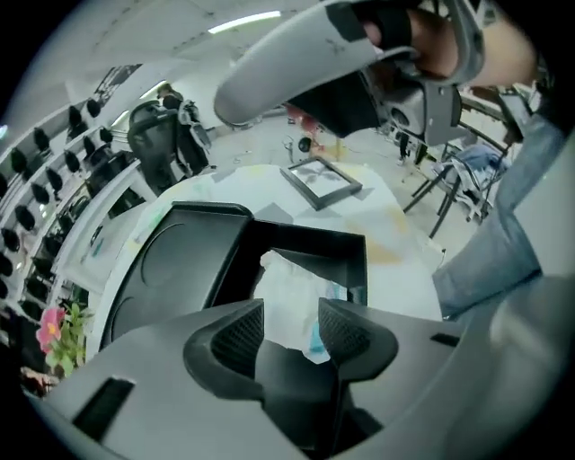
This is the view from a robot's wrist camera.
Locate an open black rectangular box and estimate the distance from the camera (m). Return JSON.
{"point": [346, 254], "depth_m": 0.16}
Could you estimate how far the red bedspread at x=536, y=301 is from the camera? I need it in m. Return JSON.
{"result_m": null}
